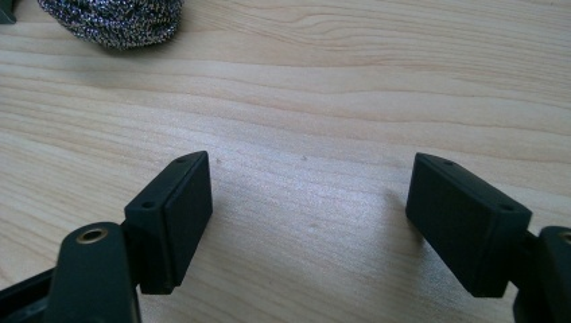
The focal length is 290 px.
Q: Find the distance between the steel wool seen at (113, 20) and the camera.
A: 119 millimeters
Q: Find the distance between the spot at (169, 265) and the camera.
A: 66 millimeters
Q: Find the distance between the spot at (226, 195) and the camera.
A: 111 millimeters
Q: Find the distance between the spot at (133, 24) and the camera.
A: 124 millimeters
